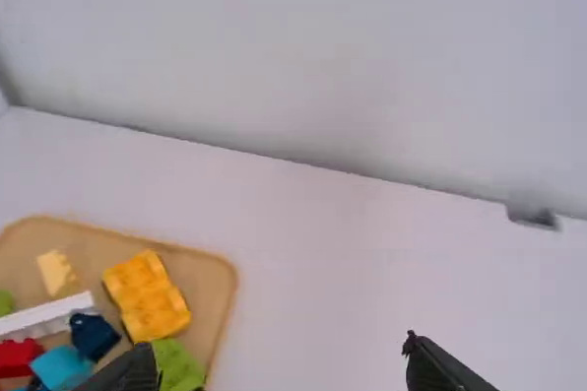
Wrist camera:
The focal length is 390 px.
Could you tell me how far to the left or right the pale yellow block is from the fingers in mm?
218 mm to the left.
How far are the pincers' tips from the white bar in mm?
320 mm.
